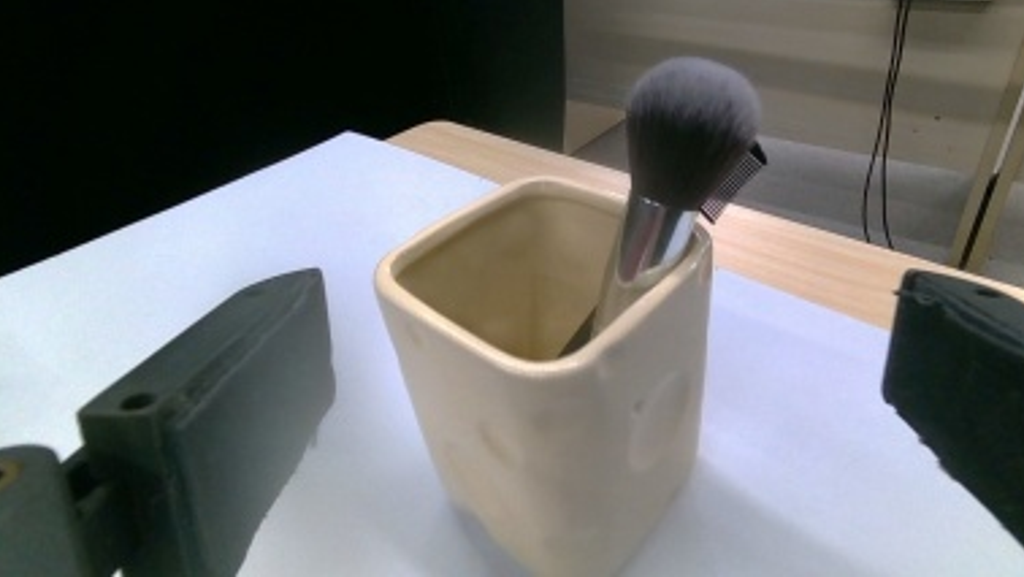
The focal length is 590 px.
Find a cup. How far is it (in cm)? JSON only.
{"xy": [562, 434], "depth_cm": 14.8}
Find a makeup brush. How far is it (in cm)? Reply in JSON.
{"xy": [697, 155], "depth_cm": 15.0}
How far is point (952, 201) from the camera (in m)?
1.335
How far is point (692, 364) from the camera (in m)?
0.181
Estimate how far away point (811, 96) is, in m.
1.317
